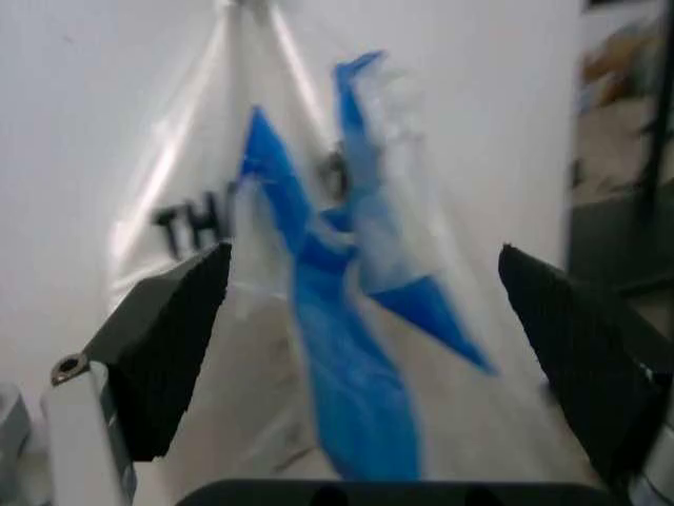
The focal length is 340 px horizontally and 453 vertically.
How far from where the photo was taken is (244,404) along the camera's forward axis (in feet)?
1.07

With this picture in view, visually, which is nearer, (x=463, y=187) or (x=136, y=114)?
(x=136, y=114)

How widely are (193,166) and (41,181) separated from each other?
10.0 centimetres

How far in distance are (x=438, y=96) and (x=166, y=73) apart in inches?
10.88

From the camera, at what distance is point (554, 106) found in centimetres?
48.2

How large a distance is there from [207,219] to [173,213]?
0.03m

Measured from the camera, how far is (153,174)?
0.26 metres

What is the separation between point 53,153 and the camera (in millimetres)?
235

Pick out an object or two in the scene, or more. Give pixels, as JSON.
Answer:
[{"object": "blurred bag", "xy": [337, 348]}]

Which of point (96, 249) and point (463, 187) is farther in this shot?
point (463, 187)

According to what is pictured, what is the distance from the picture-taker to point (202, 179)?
264 millimetres

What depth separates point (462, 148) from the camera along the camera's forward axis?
41.4 centimetres

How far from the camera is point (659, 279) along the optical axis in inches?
30.95

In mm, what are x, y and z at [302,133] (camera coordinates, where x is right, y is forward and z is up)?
(-28, 297, 80)

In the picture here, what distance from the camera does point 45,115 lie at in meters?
0.23

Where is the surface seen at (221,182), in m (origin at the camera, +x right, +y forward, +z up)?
(-0.090, 0.270, 0.043)

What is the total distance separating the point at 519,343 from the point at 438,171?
29.6cm

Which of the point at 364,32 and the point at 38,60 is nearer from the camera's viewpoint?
the point at 38,60
